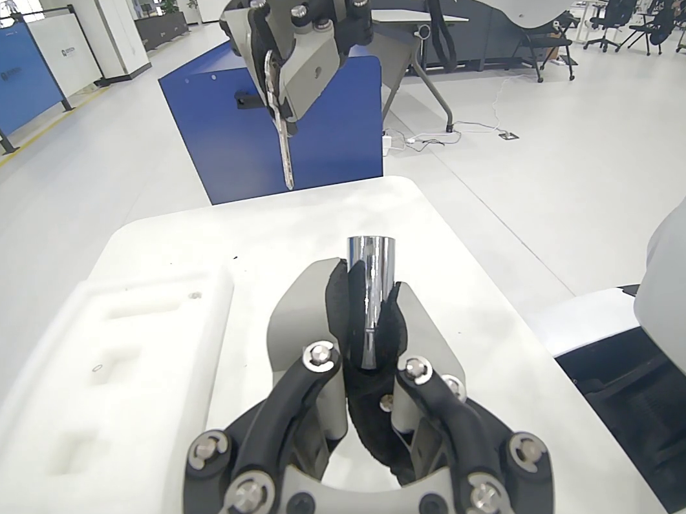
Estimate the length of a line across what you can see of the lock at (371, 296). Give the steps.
Actual size ≈ 5.0 cm
Opposite edges: (371, 236), (371, 369)
Apparent size = 369 - 236 = 133 px
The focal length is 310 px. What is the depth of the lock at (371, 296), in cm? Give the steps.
Depth = focal length * actual size / apparent size = 310 * 5.0 / 133 = 11.7 cm
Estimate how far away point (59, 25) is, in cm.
358.6
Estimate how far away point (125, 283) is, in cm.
40.8
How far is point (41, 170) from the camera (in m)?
2.447
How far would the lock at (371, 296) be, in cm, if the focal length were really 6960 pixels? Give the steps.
Depth = focal length * actual size / apparent size = 6960 * 5.0 / 133 = 261.7 cm
